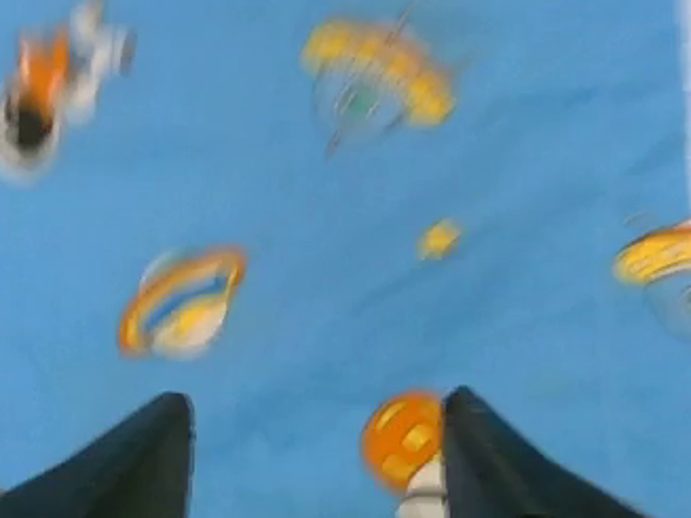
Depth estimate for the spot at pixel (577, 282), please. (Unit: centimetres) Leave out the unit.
27.2
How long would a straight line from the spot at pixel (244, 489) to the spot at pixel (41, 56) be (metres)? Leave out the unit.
0.188
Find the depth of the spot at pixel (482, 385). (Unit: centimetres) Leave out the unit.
27.7
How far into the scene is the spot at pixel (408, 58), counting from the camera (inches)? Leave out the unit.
11.5
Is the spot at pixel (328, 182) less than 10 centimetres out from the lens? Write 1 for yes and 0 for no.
0
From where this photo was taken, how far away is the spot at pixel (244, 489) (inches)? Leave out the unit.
11.7
